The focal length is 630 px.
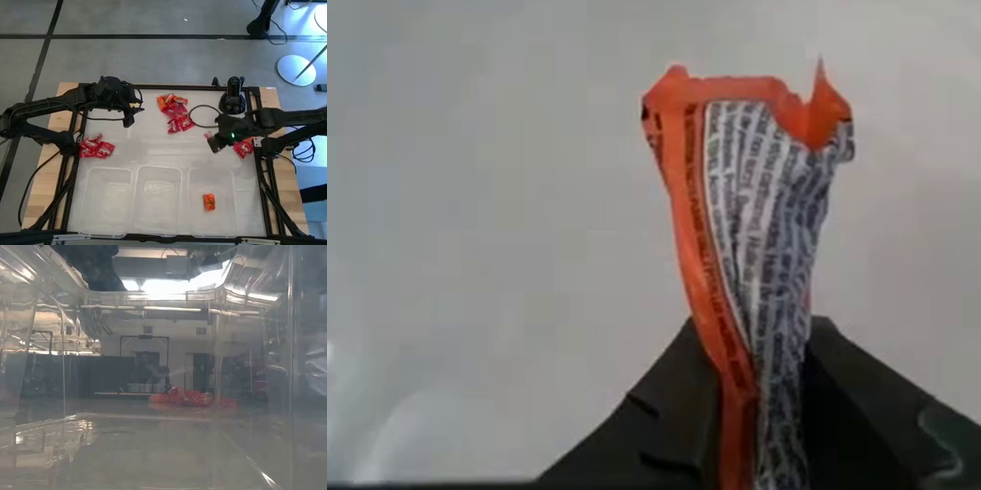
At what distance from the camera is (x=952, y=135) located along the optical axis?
0.268 metres

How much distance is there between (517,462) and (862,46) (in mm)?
301

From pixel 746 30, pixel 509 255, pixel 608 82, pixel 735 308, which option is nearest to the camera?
pixel 735 308

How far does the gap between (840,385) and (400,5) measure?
16.45 inches

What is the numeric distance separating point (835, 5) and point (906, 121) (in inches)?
2.55

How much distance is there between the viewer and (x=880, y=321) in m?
0.286

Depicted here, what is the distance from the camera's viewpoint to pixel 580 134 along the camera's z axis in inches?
14.00

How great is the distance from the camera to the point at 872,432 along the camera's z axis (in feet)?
0.222

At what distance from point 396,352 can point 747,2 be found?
0.309 meters

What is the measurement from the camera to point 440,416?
0.412 m

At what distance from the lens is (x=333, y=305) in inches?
17.84

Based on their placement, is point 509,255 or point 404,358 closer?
point 509,255

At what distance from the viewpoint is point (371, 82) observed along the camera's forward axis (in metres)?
0.427

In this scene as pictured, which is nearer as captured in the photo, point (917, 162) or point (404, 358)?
point (917, 162)

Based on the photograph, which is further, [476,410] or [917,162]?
[476,410]

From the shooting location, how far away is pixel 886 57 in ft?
0.916

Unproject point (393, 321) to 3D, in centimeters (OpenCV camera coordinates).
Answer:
(-16.7, 4.9, 42.7)

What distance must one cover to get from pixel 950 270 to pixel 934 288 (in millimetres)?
10

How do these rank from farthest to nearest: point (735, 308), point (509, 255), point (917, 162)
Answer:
point (509, 255) → point (917, 162) → point (735, 308)

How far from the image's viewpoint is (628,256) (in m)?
0.345

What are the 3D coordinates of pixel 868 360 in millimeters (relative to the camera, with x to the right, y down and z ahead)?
(29, 15, 83)

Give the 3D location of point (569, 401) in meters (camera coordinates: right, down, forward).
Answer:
(-0.047, 0.089, 0.367)

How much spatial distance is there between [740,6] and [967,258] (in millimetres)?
162
